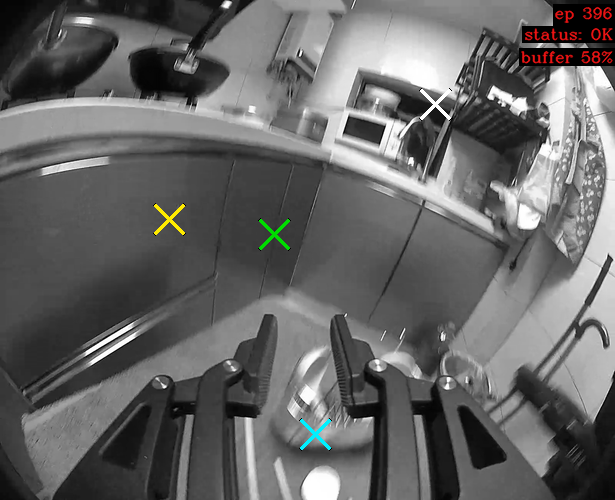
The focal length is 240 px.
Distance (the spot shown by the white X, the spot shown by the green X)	149.0 centimetres.
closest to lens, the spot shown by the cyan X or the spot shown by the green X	The spot shown by the cyan X.
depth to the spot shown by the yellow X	36.9 centimetres.
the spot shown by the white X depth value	120.7 centimetres.
